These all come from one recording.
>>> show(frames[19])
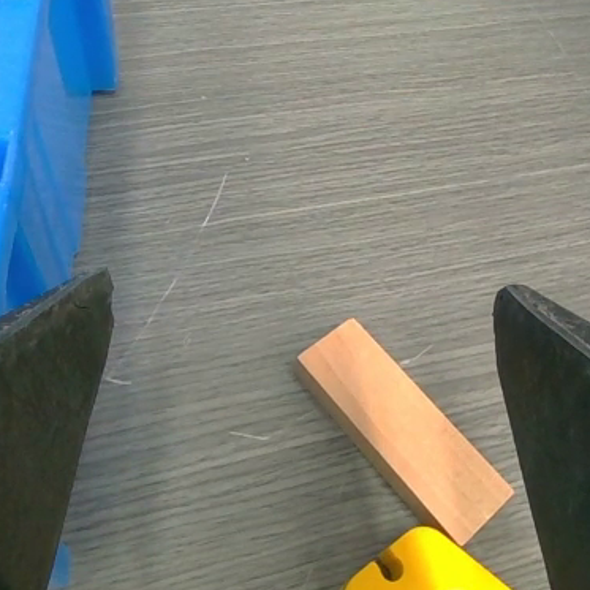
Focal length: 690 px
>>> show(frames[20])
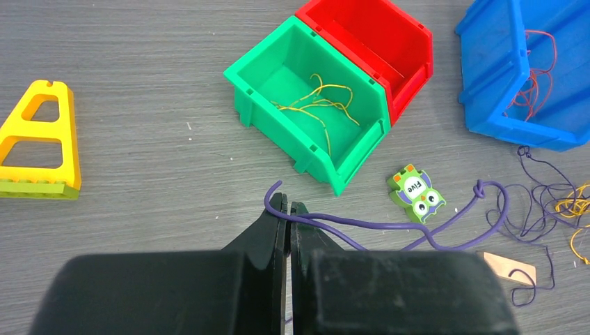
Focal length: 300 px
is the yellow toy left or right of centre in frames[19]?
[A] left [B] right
[B]
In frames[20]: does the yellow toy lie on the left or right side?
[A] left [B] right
[A]
